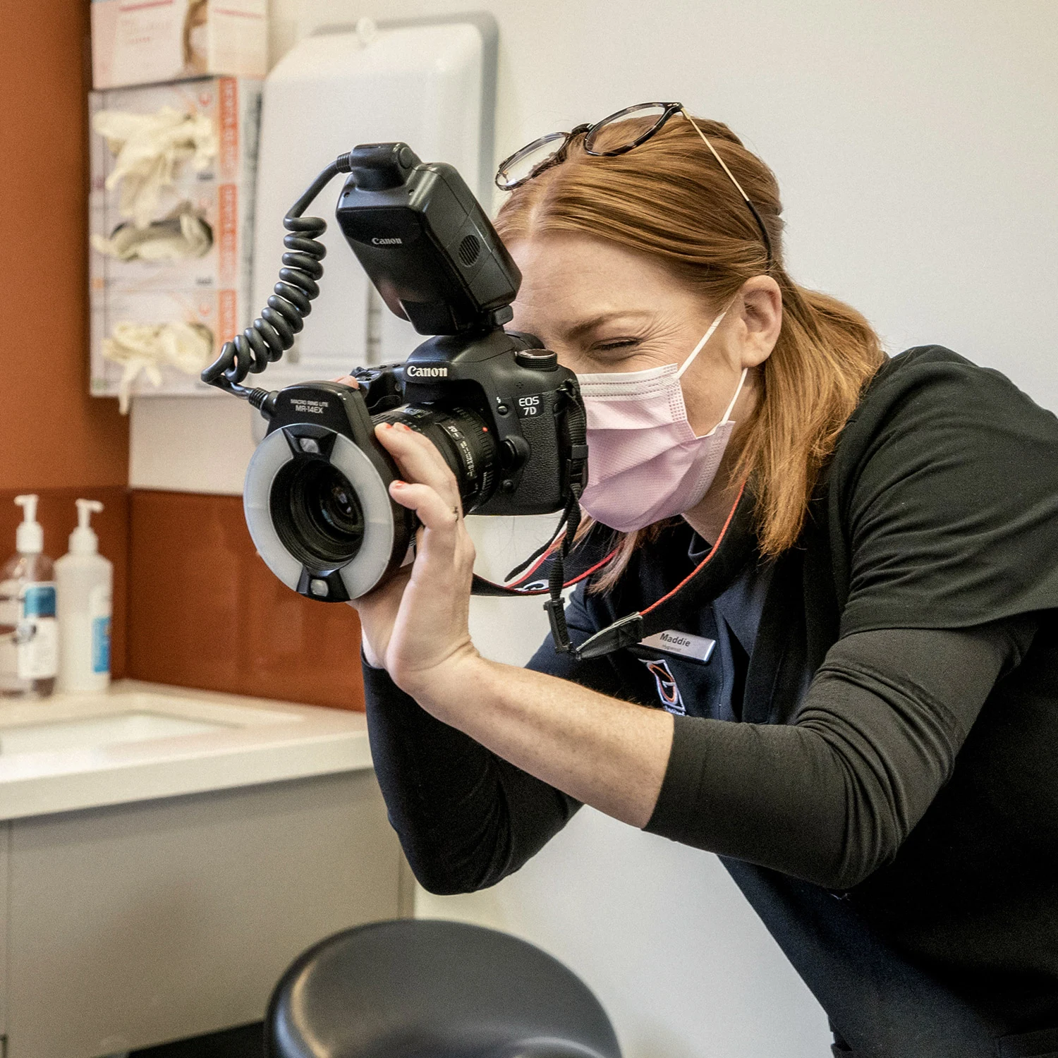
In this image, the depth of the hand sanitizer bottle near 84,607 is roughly 1.95 metres.
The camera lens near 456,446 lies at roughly 1.11 metres from the camera.
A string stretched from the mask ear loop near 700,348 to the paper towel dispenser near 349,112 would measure 0.65 metres.
